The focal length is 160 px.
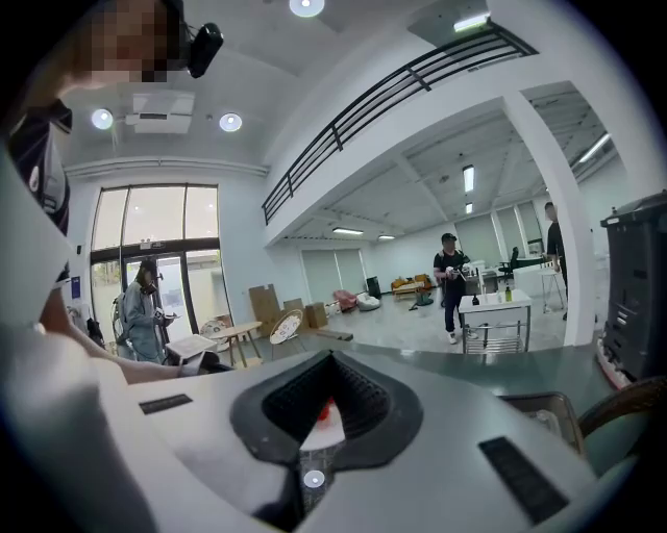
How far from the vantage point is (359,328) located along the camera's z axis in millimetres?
3468

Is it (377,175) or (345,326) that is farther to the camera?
(345,326)

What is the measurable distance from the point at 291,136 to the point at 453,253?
4014mm

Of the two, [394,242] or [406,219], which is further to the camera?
[394,242]

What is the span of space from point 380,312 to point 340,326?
1238mm

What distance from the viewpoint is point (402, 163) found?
1.774 meters

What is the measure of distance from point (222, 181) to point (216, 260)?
2.199 meters

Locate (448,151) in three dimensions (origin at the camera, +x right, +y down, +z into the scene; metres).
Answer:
(1.674, -1.772, 1.669)

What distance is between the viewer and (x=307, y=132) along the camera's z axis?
2533 mm

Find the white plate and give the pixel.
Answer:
[321,434]

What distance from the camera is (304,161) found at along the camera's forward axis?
2.540m

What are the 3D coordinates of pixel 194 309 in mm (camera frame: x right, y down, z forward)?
(-3187, 858, 2839)

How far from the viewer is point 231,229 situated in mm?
3491

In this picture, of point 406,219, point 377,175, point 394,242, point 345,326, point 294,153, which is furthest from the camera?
point 394,242

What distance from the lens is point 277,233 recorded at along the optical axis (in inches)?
129.88

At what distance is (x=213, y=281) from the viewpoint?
322.9cm

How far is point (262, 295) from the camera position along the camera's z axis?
349.7 cm

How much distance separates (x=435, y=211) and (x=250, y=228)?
5.201m
